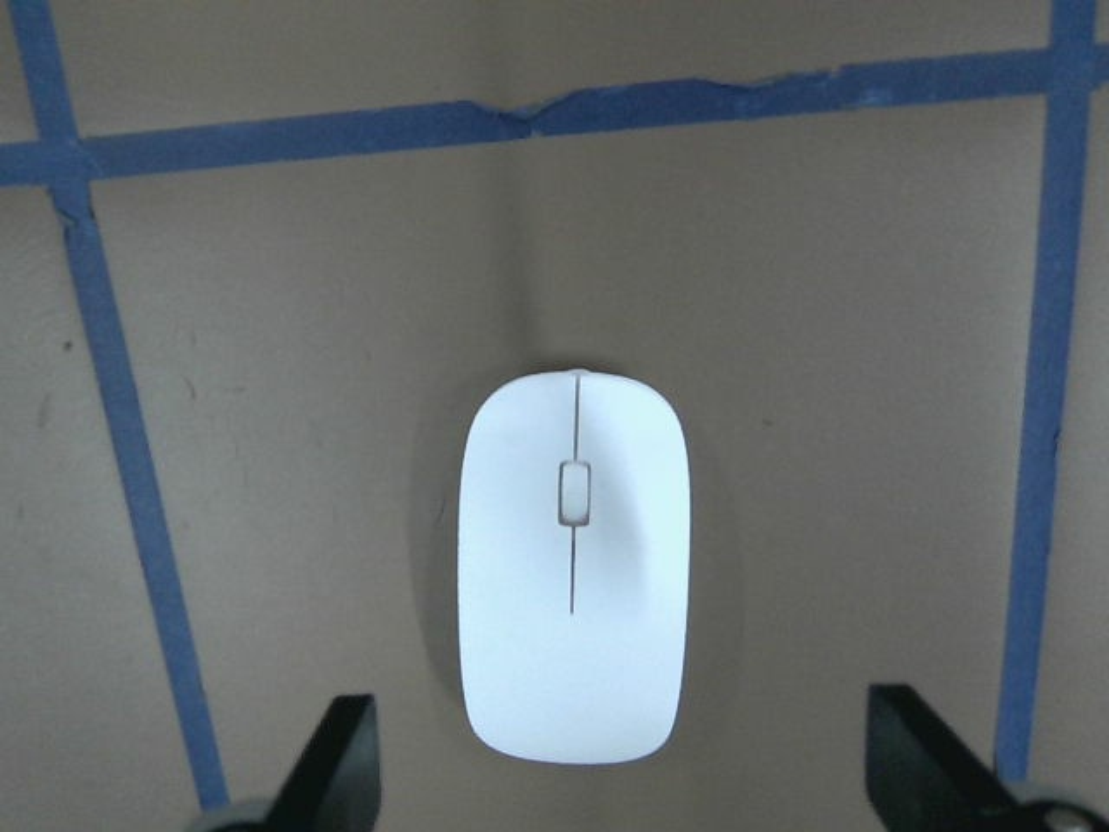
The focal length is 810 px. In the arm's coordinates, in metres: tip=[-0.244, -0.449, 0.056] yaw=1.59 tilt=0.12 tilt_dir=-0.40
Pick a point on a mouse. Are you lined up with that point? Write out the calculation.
Mouse: at (576, 460)
Going straight down, the gripper lands at: (613, 595)
Gap right in the picture ≈ -0.008 m
Gap up in the picture ≈ 0.036 m
Picture right, in the arm's axes = (cos(yaw), sin(yaw)) = (cos(1.59), sin(1.59)) = (-0.019, 1.000)
Picture up, in the arm's axes = (-sin(yaw), cos(yaw)) = (-1.000, -0.019)
Move = gap right * picture right + gap up * picture up = -0.008 * (-0.019, 1.000) + 0.036 * (-1.000, -0.019) = (-0.036, -0.009) m
New position = tip + move = (-0.244, -0.449) + (-0.036, -0.009) = (-0.280, -0.458) m
Distance to move = sqrt((-0.036)^2 + (-0.009)^2) = 0.037 m
Lined up (within 0.02 m)? 0.037 >= 0.02, so no
